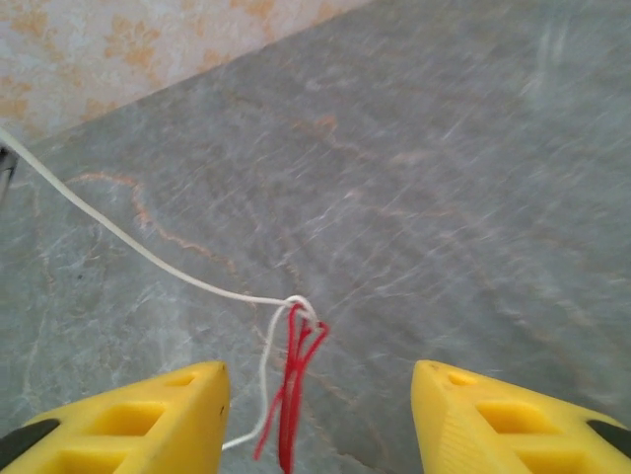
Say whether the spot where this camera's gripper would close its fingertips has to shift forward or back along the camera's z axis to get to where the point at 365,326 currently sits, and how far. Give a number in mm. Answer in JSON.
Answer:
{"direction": "forward", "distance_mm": 85}

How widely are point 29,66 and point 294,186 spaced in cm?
33.0

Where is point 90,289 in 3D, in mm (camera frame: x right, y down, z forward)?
(-141, 34, 235)

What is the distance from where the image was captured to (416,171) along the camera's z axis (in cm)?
23.3

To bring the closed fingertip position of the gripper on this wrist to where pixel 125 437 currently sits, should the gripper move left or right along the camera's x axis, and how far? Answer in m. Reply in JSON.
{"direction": "left", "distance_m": 0.031}

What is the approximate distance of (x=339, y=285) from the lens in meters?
0.195

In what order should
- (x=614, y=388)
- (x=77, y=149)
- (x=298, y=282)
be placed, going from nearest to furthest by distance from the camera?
(x=614, y=388), (x=298, y=282), (x=77, y=149)

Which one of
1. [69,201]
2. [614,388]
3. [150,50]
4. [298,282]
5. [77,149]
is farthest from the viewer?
[150,50]

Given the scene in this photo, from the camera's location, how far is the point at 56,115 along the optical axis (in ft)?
1.367

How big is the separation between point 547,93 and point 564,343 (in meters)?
0.173

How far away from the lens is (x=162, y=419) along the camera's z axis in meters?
0.065

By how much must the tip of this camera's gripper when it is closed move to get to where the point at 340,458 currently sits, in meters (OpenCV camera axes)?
(0.008, 0.051, 0.054)

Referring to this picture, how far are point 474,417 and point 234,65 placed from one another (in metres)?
0.394

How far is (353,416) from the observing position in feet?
0.509

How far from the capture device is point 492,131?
9.39 inches

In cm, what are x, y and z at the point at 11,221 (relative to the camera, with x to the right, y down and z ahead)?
(-24.6, -1.0, 30.4)

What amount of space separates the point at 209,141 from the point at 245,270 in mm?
140

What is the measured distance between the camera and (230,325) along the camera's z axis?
7.72 inches

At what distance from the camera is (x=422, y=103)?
0.274 meters

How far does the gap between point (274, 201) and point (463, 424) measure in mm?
197

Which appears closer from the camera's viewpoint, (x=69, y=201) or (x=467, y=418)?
(x=467, y=418)

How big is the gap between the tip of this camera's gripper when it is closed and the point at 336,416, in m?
0.075

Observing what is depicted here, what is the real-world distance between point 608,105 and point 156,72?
418 mm

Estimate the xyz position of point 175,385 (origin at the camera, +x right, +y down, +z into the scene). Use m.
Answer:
(-0.029, 0.030, 0.077)

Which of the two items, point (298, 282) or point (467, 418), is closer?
point (467, 418)

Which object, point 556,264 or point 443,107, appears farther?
point 443,107

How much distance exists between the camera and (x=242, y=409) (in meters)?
0.168
